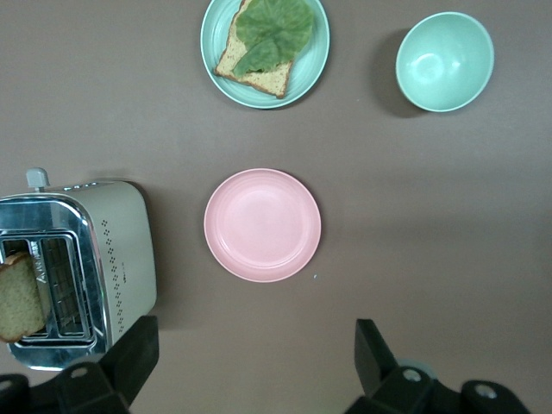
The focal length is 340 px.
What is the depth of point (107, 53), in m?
0.549
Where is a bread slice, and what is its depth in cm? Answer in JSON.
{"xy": [19, 297], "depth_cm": 42.9}
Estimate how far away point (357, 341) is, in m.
0.146
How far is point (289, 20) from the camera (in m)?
0.501
